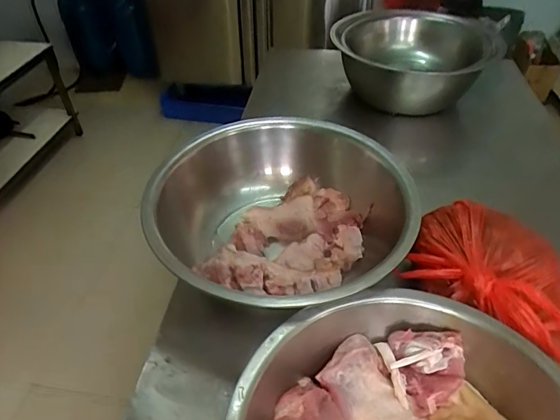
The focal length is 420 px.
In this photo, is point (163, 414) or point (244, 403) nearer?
point (244, 403)

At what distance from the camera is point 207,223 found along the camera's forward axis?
742 millimetres

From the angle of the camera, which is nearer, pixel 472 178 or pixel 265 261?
pixel 265 261

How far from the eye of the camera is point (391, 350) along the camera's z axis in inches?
21.42

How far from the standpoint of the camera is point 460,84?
1.087 meters

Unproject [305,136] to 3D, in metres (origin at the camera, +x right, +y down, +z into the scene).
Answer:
(0.047, -0.134, 0.766)

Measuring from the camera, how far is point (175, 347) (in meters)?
0.645

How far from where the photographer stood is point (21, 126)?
2269 mm

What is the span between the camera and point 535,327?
0.514m

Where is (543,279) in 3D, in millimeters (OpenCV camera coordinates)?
(354, 94, 562)

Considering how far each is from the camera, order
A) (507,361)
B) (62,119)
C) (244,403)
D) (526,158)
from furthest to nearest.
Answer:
(62,119)
(526,158)
(507,361)
(244,403)

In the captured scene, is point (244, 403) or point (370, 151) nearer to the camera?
point (244, 403)

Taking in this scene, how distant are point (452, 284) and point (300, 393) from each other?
0.260 meters

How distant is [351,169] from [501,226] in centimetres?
26.2

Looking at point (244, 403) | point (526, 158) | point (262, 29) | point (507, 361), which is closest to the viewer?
point (244, 403)

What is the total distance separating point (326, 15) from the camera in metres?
2.695

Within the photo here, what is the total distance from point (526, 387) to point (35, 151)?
236.3cm

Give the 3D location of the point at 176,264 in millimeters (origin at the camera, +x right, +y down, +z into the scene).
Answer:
(-135, 71, 549)

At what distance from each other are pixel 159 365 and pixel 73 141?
2359mm

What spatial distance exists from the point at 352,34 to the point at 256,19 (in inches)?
31.33

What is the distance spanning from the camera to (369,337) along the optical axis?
562 mm

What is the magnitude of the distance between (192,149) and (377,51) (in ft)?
2.391

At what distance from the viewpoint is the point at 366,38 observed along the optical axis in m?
1.210
